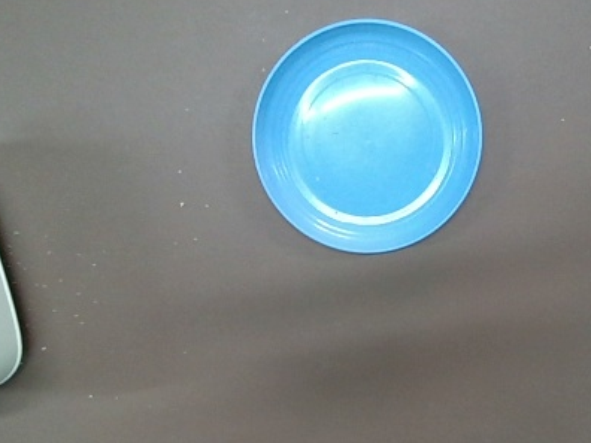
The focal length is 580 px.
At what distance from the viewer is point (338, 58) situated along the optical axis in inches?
19.95

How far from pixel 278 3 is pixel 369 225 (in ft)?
0.682

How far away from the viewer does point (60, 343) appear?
580 mm

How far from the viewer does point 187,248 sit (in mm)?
555

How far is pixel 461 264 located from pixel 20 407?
0.456 m

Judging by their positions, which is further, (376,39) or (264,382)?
(264,382)

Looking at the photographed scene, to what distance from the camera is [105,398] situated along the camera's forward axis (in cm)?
58.4

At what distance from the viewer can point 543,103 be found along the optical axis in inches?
19.82

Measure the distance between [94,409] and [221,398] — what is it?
0.416 feet

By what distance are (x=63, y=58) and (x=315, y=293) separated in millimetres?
304

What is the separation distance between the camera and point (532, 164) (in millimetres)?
511

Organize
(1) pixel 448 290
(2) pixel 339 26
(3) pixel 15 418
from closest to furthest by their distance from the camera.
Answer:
(2) pixel 339 26 < (1) pixel 448 290 < (3) pixel 15 418

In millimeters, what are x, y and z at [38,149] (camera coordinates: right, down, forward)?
(-229, -63, 556)

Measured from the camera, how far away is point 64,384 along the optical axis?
586 mm

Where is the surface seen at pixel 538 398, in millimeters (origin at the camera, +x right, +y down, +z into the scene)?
(240, 176, 538)

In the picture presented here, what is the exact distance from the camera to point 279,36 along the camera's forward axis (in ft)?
1.711

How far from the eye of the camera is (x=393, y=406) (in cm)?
55.4

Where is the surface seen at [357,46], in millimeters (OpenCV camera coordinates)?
(54, -149, 503)

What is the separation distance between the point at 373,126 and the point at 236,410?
0.306 metres

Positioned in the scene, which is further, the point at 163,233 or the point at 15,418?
the point at 15,418

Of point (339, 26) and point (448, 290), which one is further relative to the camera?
point (448, 290)

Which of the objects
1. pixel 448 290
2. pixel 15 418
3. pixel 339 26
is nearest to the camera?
pixel 339 26

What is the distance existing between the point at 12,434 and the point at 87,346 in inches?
4.93
